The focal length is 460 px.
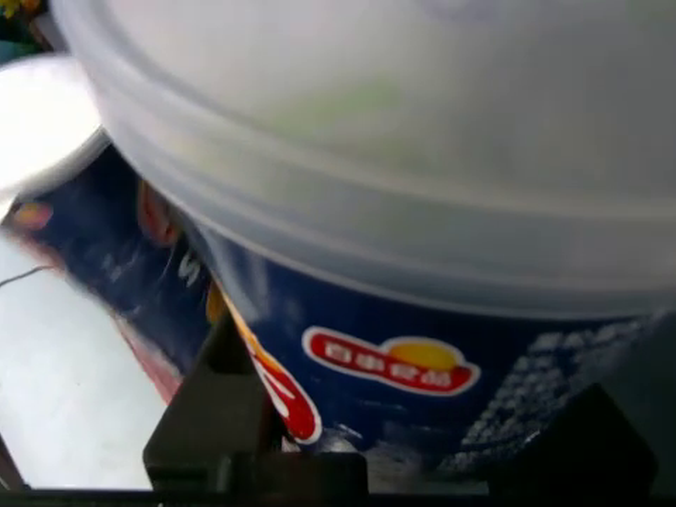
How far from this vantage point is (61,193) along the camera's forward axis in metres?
0.129

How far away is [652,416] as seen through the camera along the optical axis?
275 mm

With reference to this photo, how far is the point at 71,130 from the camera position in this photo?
12.9 cm

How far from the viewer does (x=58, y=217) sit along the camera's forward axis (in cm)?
13.4

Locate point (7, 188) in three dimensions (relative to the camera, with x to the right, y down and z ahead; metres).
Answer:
(-0.088, -0.017, 0.121)

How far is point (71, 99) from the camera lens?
134 mm

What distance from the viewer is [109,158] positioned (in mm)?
135

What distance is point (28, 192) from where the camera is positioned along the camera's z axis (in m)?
0.123

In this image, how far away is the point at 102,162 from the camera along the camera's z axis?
13.3 centimetres

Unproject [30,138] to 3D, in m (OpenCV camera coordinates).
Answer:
(-0.087, -0.032, 0.129)

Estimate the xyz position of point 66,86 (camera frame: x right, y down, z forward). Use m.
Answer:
(-0.082, -0.050, 0.137)

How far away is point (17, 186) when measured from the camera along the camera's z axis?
12.1cm
